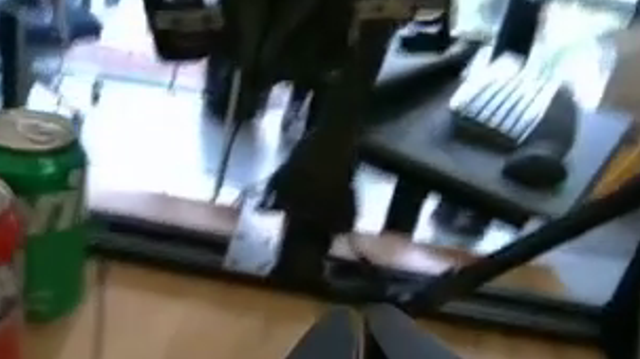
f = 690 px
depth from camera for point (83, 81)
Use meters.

Around 3.31 meters.

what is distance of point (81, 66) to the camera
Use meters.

Around 3.35 meters.

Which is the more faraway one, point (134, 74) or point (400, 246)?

Point (134, 74).

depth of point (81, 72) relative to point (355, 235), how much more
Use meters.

Around 2.45 meters.

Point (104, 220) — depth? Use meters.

Around 0.78 meters.

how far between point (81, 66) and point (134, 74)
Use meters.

Around 0.26 meters.

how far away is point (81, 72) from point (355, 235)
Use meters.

Around 2.80 meters.

